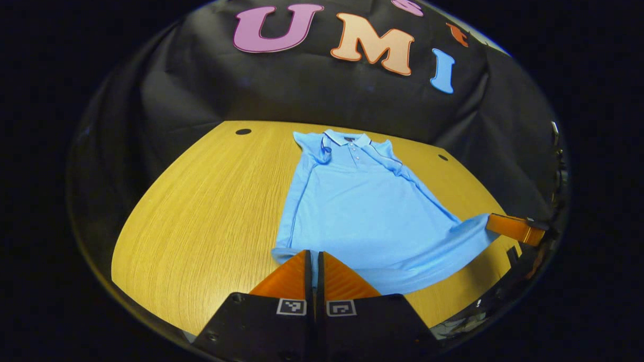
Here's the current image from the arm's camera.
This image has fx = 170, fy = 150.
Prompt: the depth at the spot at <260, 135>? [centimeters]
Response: ~48.7 centimeters

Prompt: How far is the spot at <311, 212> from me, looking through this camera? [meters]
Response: ~0.269 meters

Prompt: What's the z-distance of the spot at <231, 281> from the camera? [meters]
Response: ~0.151 meters

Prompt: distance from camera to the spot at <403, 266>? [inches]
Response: ~7.8 inches

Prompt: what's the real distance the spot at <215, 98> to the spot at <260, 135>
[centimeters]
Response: ~27.8 centimeters

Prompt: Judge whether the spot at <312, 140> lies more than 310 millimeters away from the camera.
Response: Yep

